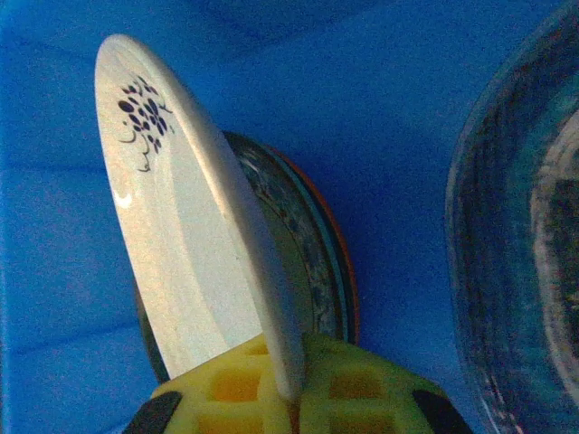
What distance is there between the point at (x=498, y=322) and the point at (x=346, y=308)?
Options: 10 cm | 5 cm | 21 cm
5 cm

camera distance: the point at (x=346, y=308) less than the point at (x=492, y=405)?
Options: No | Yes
No

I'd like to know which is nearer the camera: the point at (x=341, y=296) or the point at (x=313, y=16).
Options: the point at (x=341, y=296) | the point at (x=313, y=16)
the point at (x=341, y=296)

